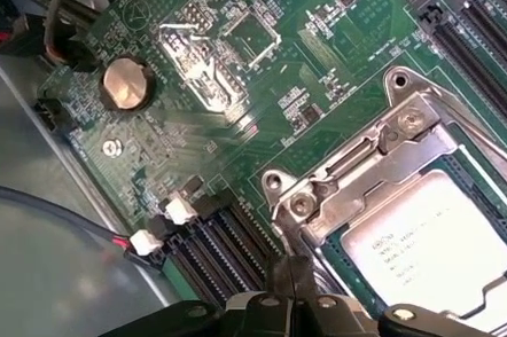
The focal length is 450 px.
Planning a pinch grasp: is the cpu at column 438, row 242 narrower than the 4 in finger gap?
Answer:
yes
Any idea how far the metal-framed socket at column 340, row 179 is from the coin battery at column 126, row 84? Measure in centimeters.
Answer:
9.0 cm
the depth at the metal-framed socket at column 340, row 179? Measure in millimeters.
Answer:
153 mm
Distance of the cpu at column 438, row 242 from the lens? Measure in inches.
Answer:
5.6 in
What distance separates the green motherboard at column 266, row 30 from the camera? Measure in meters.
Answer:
0.161 m
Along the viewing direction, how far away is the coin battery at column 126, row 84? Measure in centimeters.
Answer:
17.6 cm
